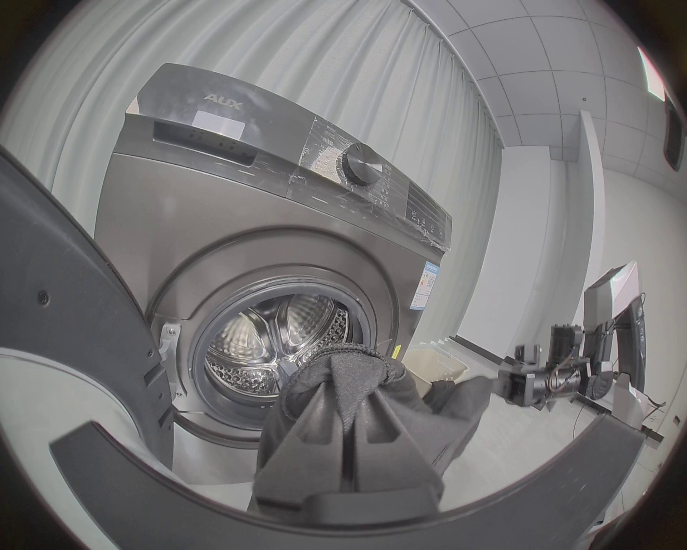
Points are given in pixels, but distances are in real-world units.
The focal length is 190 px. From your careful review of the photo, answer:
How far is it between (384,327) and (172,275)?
0.36m

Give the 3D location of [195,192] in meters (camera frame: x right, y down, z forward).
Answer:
(-0.152, -0.085, 0.151)

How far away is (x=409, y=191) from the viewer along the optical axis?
300mm

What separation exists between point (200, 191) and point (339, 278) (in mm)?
215

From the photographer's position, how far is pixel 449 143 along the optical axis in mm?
1135

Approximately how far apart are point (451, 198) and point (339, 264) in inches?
57.69

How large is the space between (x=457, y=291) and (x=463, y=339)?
2.752ft

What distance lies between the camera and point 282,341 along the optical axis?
59.2 centimetres

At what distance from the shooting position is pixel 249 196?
7.13 inches

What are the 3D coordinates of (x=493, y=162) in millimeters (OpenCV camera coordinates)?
(1909, -1425, 1705)

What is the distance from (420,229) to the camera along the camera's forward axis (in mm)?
324

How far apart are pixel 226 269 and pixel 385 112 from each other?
1.14 m

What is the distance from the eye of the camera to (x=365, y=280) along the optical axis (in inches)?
12.32

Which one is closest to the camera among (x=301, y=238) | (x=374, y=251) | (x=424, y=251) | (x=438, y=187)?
(x=301, y=238)

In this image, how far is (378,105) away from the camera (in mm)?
774

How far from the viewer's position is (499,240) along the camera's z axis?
6.262 feet

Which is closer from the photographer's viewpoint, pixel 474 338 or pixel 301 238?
pixel 301 238

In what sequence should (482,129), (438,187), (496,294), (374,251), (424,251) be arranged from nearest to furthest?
(374,251) < (424,251) < (438,187) < (482,129) < (496,294)

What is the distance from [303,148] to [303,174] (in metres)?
0.03

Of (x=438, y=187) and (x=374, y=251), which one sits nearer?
(x=374, y=251)

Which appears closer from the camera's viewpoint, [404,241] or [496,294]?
[404,241]

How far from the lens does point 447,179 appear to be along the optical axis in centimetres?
120.8

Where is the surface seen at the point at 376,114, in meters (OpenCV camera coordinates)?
(0.176, -0.845, 0.782)
